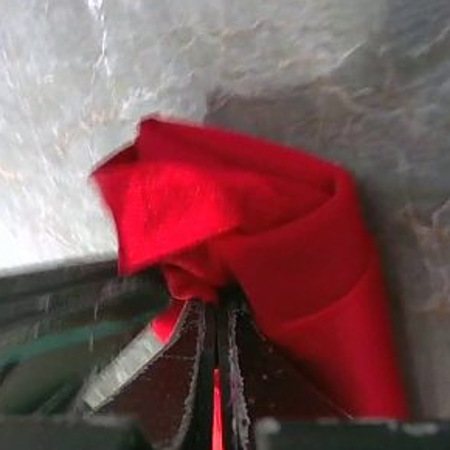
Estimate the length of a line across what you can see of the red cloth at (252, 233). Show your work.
True span ≈ 6.9 cm
Endpoints: (121, 152), (388, 317)
Apparent span = √((388 − 121)² + (317 − 152)²) = 314 px
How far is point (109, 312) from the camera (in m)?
0.130
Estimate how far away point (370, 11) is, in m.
0.096
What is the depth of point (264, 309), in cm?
11.7
